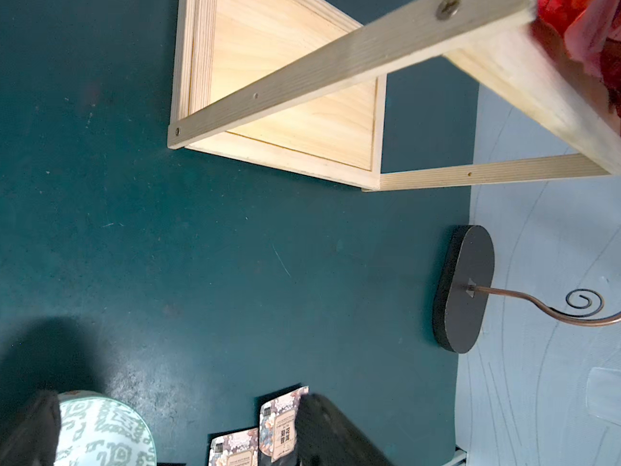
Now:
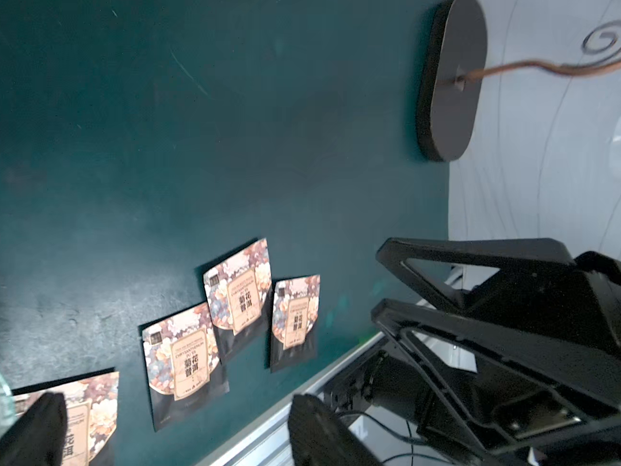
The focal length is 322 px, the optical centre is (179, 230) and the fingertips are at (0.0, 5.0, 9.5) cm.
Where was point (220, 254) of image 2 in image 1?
[274, 391]
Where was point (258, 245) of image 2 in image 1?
[302, 390]
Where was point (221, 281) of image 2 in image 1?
[271, 413]
